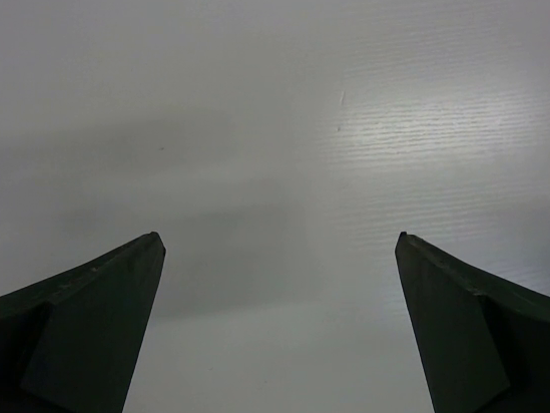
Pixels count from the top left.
1. Could you work out the distance between pixel (234, 303) and pixel (31, 231), in centimeters? Return JSON.
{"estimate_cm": 14.6}
2. What depth would a depth sensor at the camera report for pixel (469, 35), in centimeters? Return JSON.
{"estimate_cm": 25.2}
3. How far back from the lens is pixel (469, 321), in centimeters? Return JSON.
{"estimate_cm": 8.8}
4. please estimate depth for pixel (31, 231)
I need it in centimeters. Return JSON.
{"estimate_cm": 27.3}
